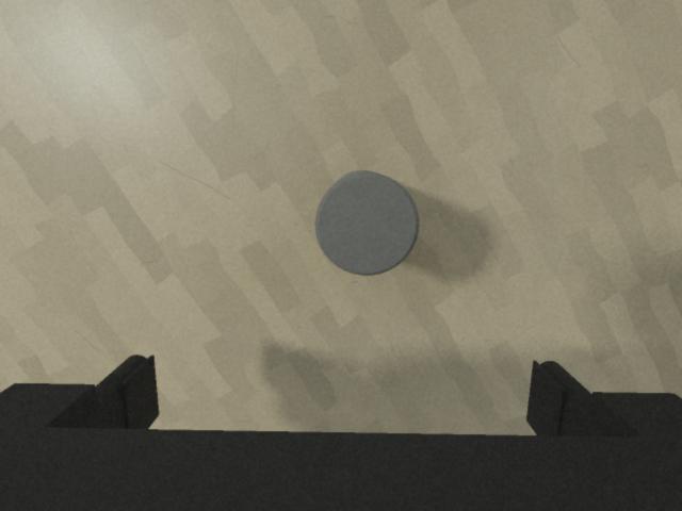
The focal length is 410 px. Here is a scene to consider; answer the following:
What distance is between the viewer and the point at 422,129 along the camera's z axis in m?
0.14

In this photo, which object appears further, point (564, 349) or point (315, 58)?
point (564, 349)

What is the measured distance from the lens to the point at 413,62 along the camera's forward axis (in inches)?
5.46

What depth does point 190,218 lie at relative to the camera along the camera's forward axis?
15.2 cm

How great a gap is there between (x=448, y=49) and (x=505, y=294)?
0.292 ft

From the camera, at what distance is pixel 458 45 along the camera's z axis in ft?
0.45

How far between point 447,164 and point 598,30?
0.209 ft

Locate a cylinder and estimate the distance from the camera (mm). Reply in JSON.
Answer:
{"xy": [367, 223], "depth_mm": 102}

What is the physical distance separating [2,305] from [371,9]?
0.18m

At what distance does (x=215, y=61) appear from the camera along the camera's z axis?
0.14 m

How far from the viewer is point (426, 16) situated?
0.14m

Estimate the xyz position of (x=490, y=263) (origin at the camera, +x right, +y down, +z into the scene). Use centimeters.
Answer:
(5.5, 0.3, 15.3)

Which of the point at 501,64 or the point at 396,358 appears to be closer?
the point at 501,64

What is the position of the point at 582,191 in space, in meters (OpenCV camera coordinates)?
(0.086, -0.023, 0.146)

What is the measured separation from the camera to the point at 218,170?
148 mm

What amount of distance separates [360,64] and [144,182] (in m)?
0.09

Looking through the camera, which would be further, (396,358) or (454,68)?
(396,358)

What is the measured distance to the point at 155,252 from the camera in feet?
0.51
